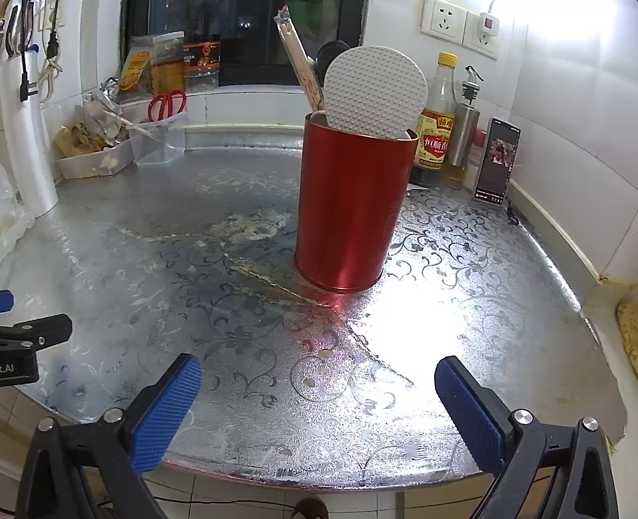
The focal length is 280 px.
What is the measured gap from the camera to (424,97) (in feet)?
0.489

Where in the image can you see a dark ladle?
(331, 55)

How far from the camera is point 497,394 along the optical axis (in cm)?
17.3

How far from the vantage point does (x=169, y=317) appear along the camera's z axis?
205mm

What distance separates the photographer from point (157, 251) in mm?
265

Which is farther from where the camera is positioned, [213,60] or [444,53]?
[213,60]

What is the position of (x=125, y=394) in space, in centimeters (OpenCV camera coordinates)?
(-13.7, 9.4, 14.6)

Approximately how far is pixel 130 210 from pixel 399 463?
1.364ft

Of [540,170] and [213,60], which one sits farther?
[213,60]

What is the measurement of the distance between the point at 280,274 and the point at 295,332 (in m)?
0.067

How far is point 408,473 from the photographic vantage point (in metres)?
0.129

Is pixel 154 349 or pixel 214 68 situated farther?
pixel 214 68

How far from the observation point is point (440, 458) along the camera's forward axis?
13.6 cm

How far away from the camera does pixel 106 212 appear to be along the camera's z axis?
31.8 cm

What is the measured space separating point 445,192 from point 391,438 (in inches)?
16.83

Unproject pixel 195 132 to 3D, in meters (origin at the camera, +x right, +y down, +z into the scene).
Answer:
(-0.251, -0.264, 0.494)

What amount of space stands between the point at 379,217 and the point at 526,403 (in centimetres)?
20.1

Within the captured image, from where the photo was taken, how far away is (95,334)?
17.7cm

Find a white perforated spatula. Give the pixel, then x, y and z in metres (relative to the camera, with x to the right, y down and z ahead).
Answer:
[374, 93], at (0.036, -0.108, 0.157)
